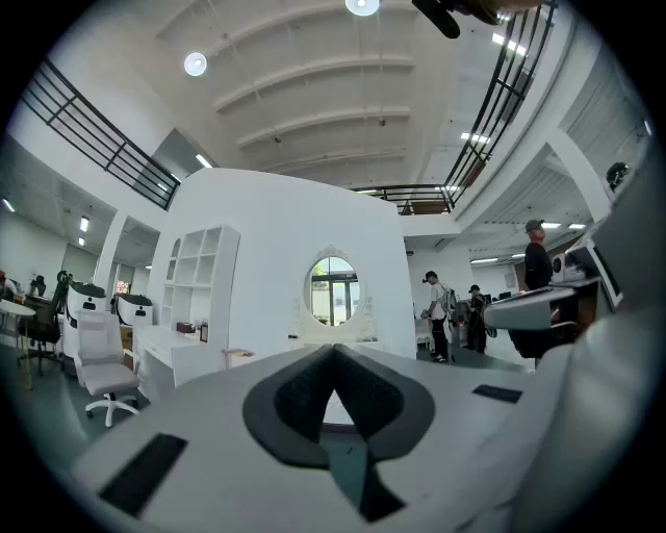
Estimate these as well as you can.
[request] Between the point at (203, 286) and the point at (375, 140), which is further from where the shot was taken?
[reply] The point at (375, 140).
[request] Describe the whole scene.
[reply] A wide fisheye view shows a large white room with a curved ceiling and black railings on an upper level. Dark gripper fingers reach in from the bottom, facing a white partition with a round-topped mirror, next to a shelving unit and a desk. A light-coloured office chair stands on the left, and several people in dark caps stand on the right.
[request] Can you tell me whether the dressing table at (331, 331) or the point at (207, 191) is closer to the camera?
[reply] The dressing table at (331, 331).
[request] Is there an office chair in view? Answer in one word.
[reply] Yes
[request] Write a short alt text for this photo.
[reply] Fisheye view from a gripper in a bright, white, high-ceilinged room with furniture and several people.
